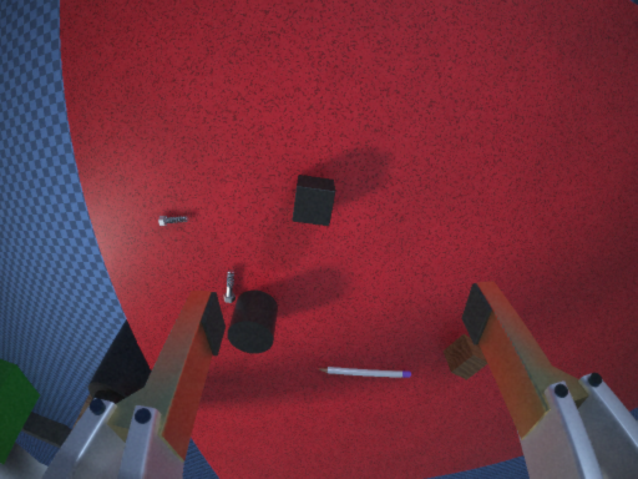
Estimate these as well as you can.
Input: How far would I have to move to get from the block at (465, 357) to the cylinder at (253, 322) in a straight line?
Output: 21.7 centimeters
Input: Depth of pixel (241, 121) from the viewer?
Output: 21.4 centimeters
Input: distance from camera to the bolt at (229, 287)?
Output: 27.4 centimeters
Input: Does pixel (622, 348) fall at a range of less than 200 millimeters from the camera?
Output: No
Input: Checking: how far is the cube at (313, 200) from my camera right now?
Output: 21.6 centimeters
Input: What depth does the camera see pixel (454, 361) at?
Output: 30.9 centimeters
